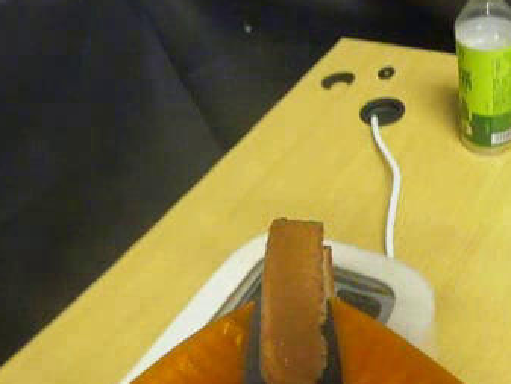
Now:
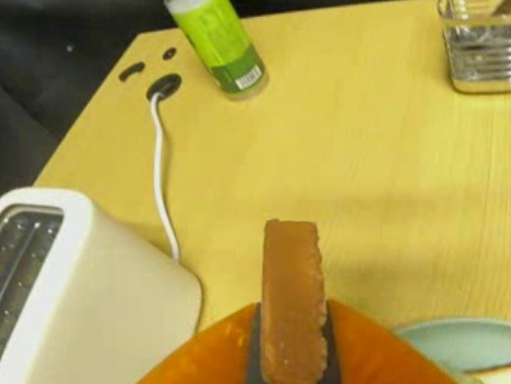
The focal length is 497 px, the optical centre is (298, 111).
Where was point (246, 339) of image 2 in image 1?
on the gripper
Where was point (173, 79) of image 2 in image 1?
[393, 105]
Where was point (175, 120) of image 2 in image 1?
[404, 156]
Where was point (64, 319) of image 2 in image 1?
out of view
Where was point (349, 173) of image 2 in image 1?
out of view
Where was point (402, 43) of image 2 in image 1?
out of view
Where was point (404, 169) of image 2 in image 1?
out of view
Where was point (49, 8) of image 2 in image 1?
out of view
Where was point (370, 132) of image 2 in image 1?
out of view
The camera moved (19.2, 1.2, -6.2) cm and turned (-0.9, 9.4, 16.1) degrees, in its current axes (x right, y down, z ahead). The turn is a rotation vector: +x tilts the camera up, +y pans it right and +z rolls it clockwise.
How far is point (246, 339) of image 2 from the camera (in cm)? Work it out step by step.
Match in image 1: it moves with the camera, so can't triangulate
Depth: about 11.6 cm
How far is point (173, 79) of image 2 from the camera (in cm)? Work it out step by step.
Match in image 1: (393, 105)
Lens distortion: too large to triangulate
Depth: about 69.0 cm
